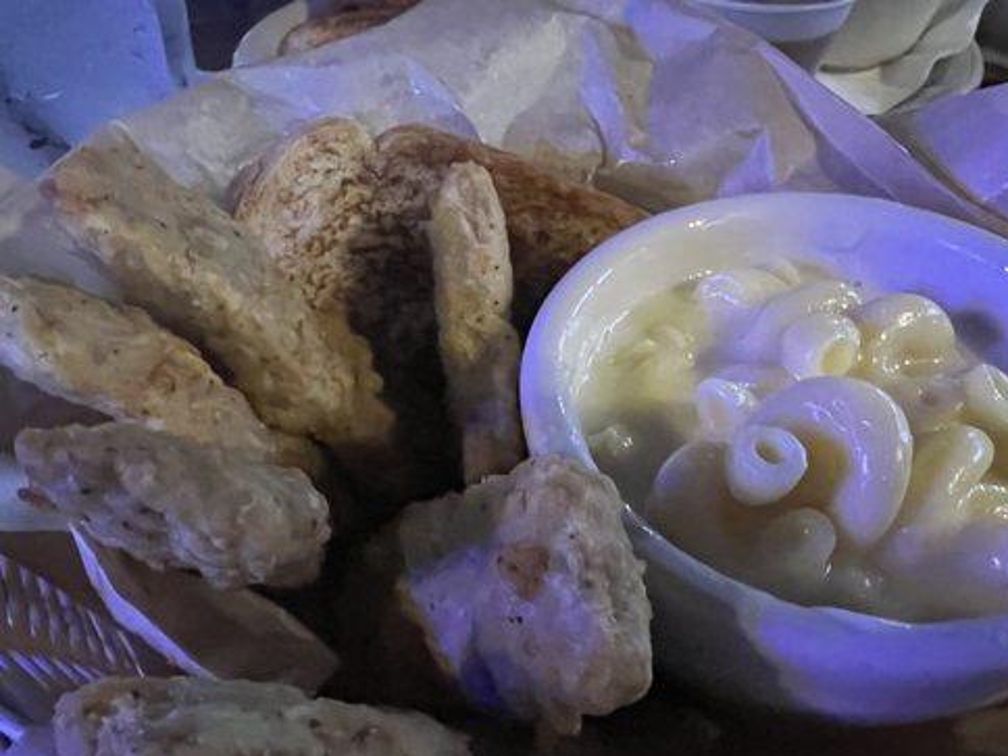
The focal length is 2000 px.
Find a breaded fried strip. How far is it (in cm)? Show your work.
Location: (217, 294)
Edges: (67, 157), (384, 440)
Apparent span = sqrt((384 - 67)**2 + (440 - 157)**2) = 425 px
Actual span ~ 9.5 cm
Distance = focal length * actual span / apparent span = 2000 * 9.5 / 425 = 44.7 cm
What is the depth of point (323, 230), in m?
0.50
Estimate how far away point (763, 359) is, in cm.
48.2
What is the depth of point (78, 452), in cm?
38.0
